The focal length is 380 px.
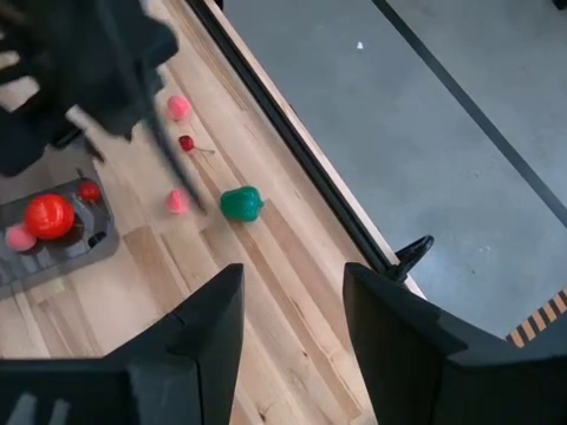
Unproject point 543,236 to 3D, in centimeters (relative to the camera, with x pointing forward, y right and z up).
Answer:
(168.7, 111.0, -10.3)

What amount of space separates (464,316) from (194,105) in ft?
4.38

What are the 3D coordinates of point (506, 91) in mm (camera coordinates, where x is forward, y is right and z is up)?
(1981, 1118, 611)

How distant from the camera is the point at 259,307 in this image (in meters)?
0.50

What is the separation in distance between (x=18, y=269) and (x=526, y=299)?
171.7 centimetres

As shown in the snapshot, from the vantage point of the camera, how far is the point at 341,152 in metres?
1.66

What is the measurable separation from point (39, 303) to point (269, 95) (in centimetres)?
44.1

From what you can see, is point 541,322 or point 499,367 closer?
point 499,367

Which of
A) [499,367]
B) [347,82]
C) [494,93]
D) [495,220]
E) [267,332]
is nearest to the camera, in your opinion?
[499,367]

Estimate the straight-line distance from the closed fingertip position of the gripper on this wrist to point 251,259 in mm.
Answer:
417

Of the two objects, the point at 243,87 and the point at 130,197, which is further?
the point at 243,87

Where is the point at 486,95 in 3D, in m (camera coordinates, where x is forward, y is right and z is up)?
(1.946, 1.000, 0.584)

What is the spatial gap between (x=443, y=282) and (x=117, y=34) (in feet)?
5.02

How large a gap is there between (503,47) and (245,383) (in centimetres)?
232.0

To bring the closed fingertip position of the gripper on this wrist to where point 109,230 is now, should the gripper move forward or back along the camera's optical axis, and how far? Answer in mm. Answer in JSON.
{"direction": "forward", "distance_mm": 335}

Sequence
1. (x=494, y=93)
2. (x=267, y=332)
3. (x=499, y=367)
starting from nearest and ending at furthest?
(x=499, y=367) → (x=267, y=332) → (x=494, y=93)

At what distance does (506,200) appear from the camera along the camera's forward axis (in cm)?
172.6

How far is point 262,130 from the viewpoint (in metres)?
0.60

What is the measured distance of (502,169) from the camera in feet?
5.86

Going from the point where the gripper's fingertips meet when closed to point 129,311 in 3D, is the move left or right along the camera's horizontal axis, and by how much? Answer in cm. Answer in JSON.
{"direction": "left", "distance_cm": 19.8}

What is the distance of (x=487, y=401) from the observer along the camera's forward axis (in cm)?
5.0

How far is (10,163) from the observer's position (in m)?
0.27

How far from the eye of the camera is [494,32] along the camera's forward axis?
2137 millimetres

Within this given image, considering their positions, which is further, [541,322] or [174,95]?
[541,322]

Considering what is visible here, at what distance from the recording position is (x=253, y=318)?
1.620 feet

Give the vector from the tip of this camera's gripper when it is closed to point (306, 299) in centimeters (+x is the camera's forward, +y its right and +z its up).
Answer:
(40.6, 2.5, -9.7)

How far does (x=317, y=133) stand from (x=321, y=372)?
1316 mm
